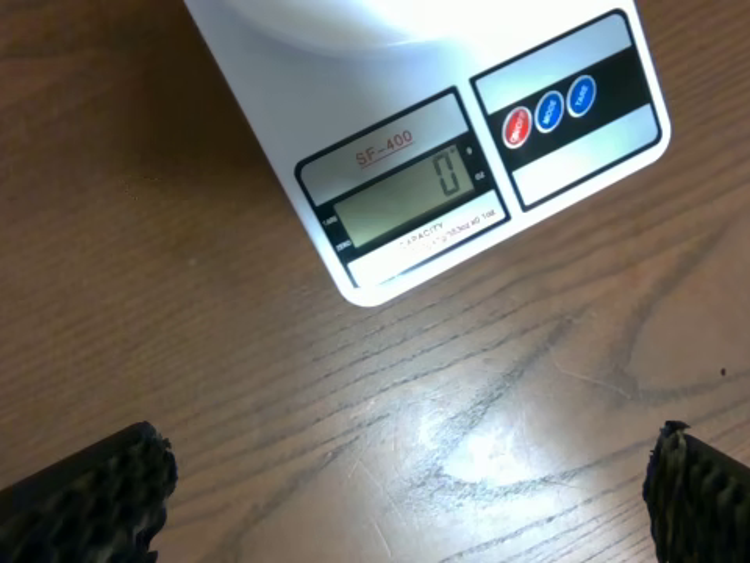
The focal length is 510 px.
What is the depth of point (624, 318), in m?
0.232
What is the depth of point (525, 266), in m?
0.222
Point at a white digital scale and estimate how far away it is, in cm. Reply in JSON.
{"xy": [449, 114], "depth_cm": 18.9}
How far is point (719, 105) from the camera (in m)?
0.227
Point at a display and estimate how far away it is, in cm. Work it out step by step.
Location: (432, 182)
Endpoints: (343, 227), (465, 166)
Size in the image = sqrt((465 - 343)**2 + (227 - 166)**2) = 136 px
Actual size ~ 5.2 cm
Distance = focal length * actual size / size in the image = 510 * 5.2 / 136 = 19.5 cm
